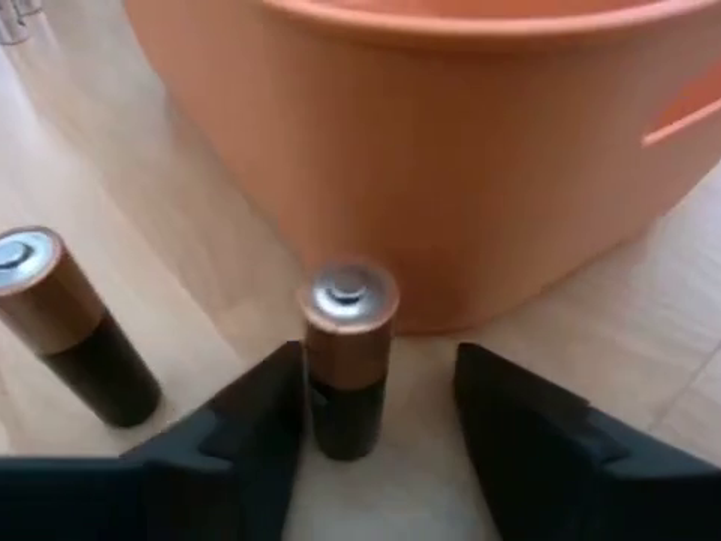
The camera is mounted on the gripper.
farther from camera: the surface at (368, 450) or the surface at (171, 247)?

the surface at (171, 247)

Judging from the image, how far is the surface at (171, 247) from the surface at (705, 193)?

15.8 cm

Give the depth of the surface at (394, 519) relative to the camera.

9.2 cm

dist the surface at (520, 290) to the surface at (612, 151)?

4.2 cm

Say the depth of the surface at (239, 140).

10.8 cm

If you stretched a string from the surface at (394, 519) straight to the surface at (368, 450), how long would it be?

1.3 cm

